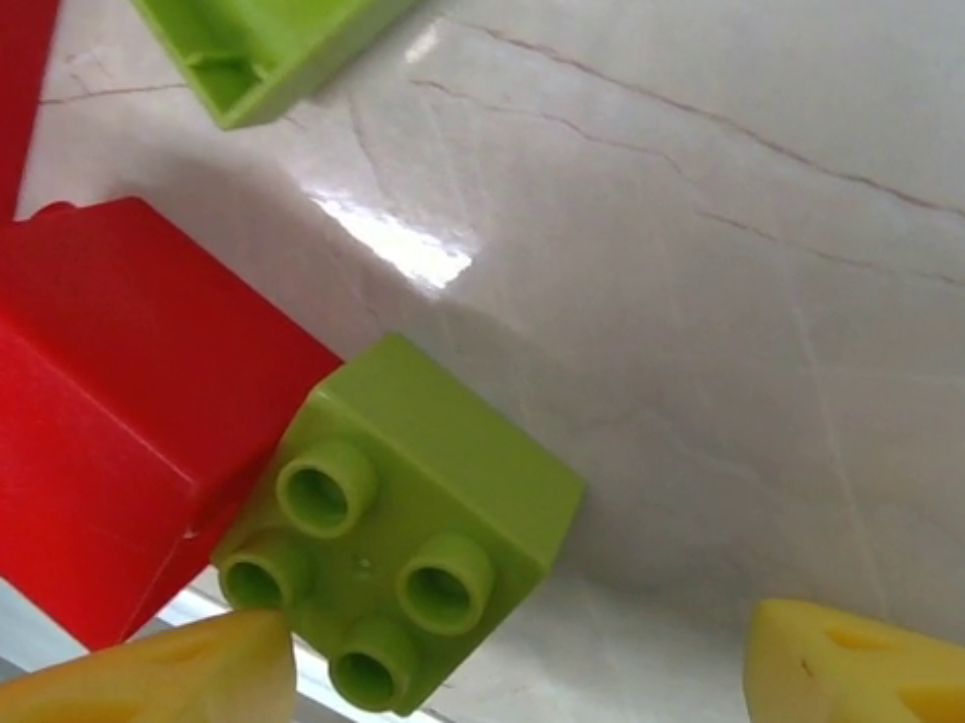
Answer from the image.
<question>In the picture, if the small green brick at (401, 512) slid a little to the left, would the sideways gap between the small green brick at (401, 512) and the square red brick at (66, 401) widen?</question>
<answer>no</answer>
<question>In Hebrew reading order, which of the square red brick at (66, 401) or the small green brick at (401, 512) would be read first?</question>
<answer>the small green brick</answer>
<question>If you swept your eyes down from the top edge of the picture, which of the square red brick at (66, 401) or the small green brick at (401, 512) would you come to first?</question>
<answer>the square red brick</answer>
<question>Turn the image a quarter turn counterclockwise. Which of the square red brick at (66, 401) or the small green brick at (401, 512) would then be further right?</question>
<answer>the small green brick</answer>
